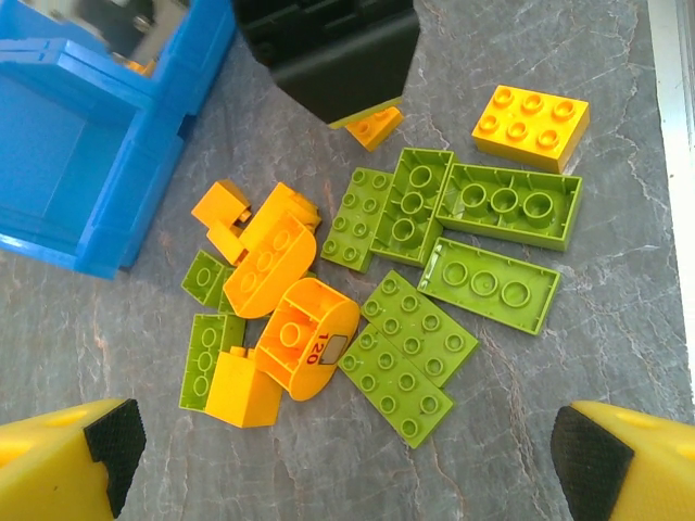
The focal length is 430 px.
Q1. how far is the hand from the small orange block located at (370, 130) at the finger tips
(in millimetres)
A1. 221 millimeters

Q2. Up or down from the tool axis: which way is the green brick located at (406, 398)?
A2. down

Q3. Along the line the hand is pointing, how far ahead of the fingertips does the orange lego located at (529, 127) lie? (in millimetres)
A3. 158 millimeters

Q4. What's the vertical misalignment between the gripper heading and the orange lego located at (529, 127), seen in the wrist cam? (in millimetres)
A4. up by 39 millimeters

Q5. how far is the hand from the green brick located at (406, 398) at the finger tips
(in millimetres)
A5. 138 millimeters

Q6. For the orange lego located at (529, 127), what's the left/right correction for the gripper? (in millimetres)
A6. right by 92 millimeters

